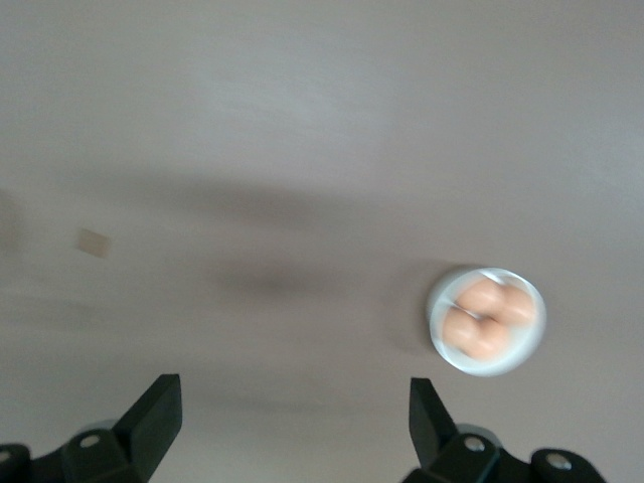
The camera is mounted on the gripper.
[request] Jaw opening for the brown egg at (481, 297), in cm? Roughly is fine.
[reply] 4
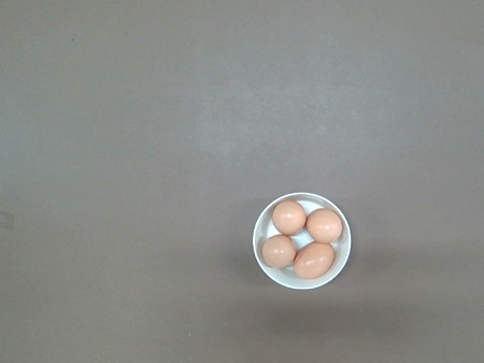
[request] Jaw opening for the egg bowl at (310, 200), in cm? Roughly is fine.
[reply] 12
